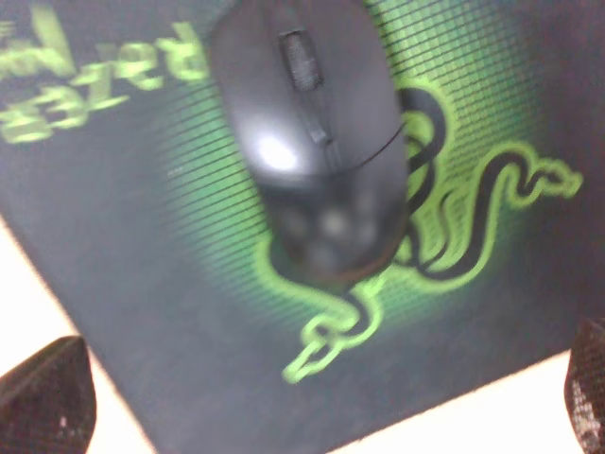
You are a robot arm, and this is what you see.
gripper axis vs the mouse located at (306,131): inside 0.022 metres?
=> No.
